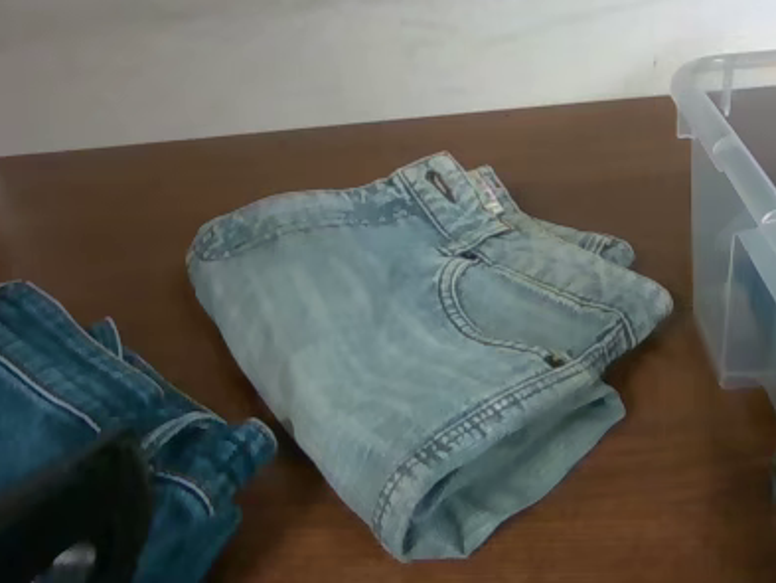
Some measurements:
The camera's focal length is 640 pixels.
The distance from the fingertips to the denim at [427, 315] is 24.0 centimeters.
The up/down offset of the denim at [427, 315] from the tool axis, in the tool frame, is 11.5 centimeters down.
